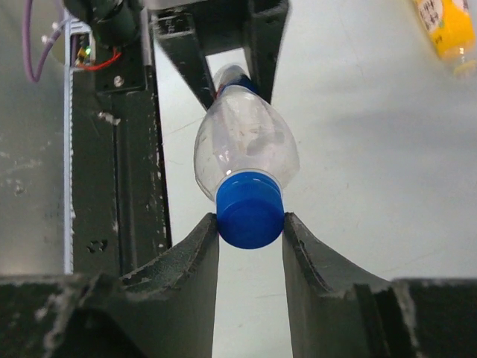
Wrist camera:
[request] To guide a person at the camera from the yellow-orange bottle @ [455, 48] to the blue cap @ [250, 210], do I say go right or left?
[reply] left
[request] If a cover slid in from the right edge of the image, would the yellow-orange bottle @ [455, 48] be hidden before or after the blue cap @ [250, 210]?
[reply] before
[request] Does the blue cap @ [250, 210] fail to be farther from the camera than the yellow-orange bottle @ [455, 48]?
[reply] yes
